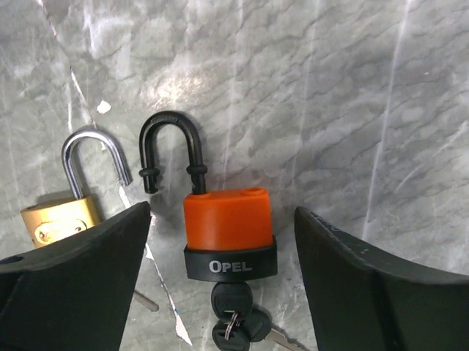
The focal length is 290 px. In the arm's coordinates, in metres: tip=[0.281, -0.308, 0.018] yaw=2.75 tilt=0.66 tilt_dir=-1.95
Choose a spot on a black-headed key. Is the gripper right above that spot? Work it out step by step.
Black-headed key: pixel (238, 336)
Spot straight below the gripper: (222, 211)
Gap right in the picture ≈ 0.009 m
Gap up in the picture ≈ -0.075 m
Picture right, in the arm's axes = (cos(yaw), sin(yaw)) = (cos(2.75), sin(2.75)) = (-0.924, 0.382)
Picture up, in the arm's axes = (-sin(yaw), cos(yaw)) = (-0.382, -0.924)
Move = gap right × picture right + gap up × picture up = 0.009 × (-0.924, 0.382) + (-0.075) × (-0.382, -0.924) = (0.020, 0.073) m
Goal = tip + move = (0.281, -0.308) + (0.020, 0.073) = (0.301, -0.235) m
Distance to move = √(0.020² + 0.073²) = 0.076 m
Lined up (within 0.02 m)? 0.076 ≥ 0.02, so no
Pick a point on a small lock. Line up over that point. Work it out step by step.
Small lock: pixel (231, 245)
Spot straight below the gripper: (222, 211)
Gap right in the picture ≈ 0.006 m
Gap up in the picture ≈ -0.011 m
Picture right, in the arm's axes = (cos(yaw), sin(yaw)) = (cos(2.75), sin(2.75)) = (-0.924, 0.382)
Picture up, in the arm's axes = (-sin(yaw), cos(yaw)) = (-0.382, -0.924)
Move = gap right × picture right + gap up × picture up = 0.006 × (-0.924, 0.382) + (-0.011) × (-0.382, -0.924) = (-0.001, 0.012) m
Goal = tip + move = (0.281, -0.308) + (-0.001, 0.012) = (0.280, -0.296) m
Distance to move = √((-0.001)² + 0.012²) = 0.012 m
Lined up before moving (within 0.02 m)? 0.012 < 0.02, so yes
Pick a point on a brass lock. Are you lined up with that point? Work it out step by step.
Brass lock: pixel (51, 221)
Spot straight below the gripper: (222, 211)
Gap right in the picture ≈ -0.090 m
Gap up in the picture ≈ -0.006 m
Picture right, in the arm's axes = (cos(yaw), sin(yaw)) = (cos(2.75), sin(2.75)) = (-0.924, 0.382)
Picture up, in the arm's axes = (-sin(yaw), cos(yaw)) = (-0.382, -0.924)
Move = gap right × picture right + gap up × picture up = -0.090 × (-0.924, 0.382) + (-0.006) × (-0.382, -0.924) = (0.085, -0.029) m
Goal = tip + move = (0.281, -0.308) + (0.085, -0.029) = (0.366, -0.337) m
Distance to move = √(0.085² + (-0.029)²) = 0.090 m
Lined up (within 0.02 m)? 0.090 ≥ 0.02, so no
